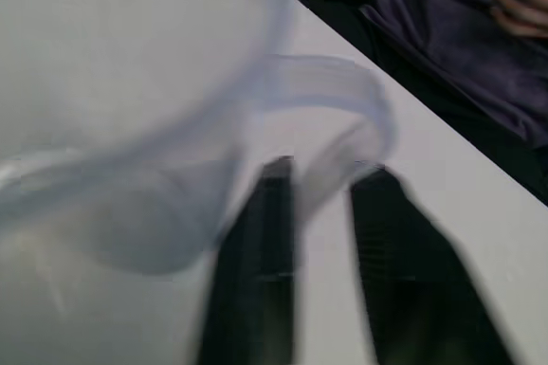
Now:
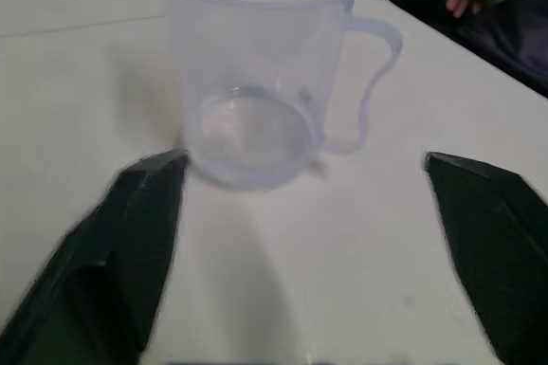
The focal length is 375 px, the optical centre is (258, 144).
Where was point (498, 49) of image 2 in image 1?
[405, 38]
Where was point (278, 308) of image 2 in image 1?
out of view
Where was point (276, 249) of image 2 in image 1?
out of view
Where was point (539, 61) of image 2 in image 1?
[446, 55]
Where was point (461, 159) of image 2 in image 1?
on the gripper
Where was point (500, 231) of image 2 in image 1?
on the gripper
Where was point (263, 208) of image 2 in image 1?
out of view
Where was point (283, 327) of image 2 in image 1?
out of view
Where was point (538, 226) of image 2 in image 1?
on the gripper
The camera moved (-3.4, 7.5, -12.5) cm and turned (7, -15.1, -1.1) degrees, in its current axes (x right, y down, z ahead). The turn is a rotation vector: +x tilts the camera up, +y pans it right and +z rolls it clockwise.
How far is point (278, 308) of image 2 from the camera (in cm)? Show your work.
Same point in image 1: out of view, so can't triangulate
Depth: about 16.0 cm
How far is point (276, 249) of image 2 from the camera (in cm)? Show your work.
Same point in image 1: out of view, so can't triangulate
Depth: about 18.1 cm
